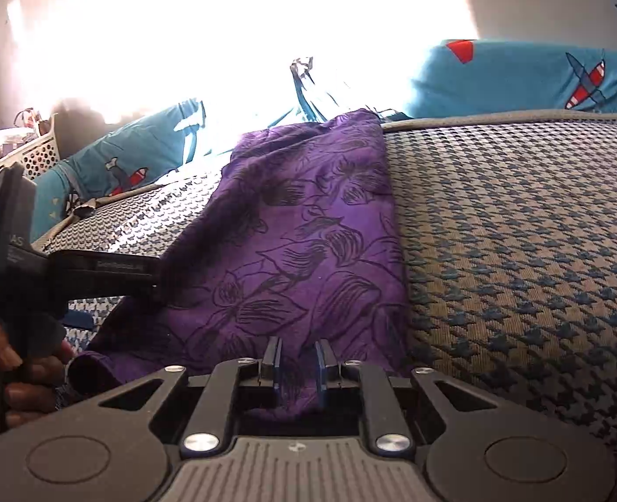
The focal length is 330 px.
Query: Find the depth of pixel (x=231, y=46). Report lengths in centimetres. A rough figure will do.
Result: 64 cm.
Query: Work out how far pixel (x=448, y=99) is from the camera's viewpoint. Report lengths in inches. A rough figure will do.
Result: 21 in.
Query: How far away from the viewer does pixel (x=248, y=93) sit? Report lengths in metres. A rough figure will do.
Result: 0.62 m.
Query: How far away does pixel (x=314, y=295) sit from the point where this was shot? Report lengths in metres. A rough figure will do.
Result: 0.24 m.
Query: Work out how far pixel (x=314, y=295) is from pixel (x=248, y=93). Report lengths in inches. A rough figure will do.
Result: 21 in.
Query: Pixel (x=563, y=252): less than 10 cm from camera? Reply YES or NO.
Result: NO.
